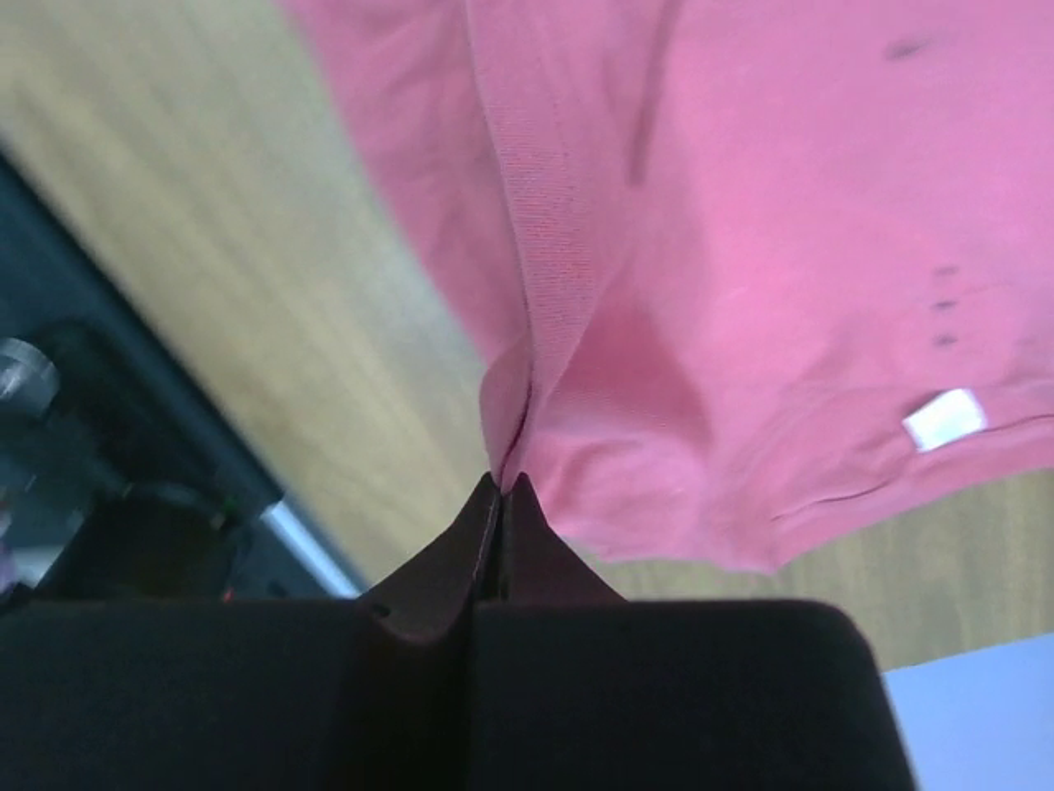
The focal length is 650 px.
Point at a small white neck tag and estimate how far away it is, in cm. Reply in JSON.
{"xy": [942, 419], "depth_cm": 26.2}
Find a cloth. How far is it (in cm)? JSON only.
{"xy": [741, 248], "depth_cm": 22.3}
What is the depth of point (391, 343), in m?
0.248
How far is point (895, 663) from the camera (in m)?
0.371
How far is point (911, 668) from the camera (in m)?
0.374
